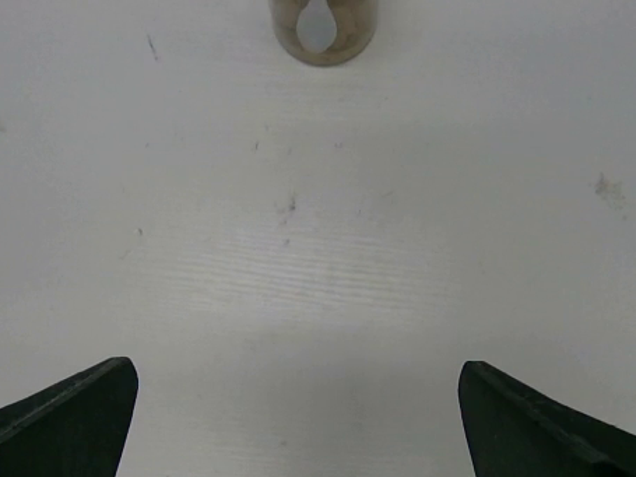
How far away from the fingertips is the jar @ x=324, y=4, in centimetres? -> It's 21.7 centimetres.
